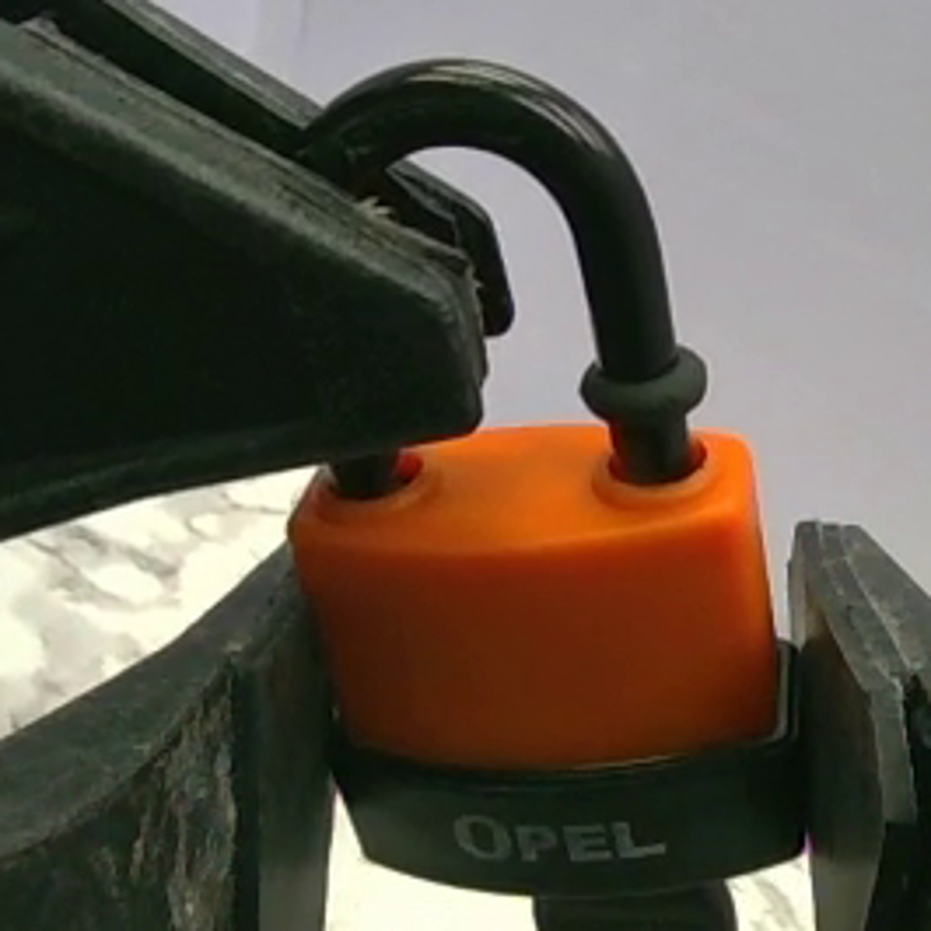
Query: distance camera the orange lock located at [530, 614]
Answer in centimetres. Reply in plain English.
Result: From the lens, the orange lock located at [530, 614] is about 12.0 centimetres away.
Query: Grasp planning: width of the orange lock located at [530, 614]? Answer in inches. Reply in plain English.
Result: In reality, the orange lock located at [530, 614] is 1.6 inches wide.
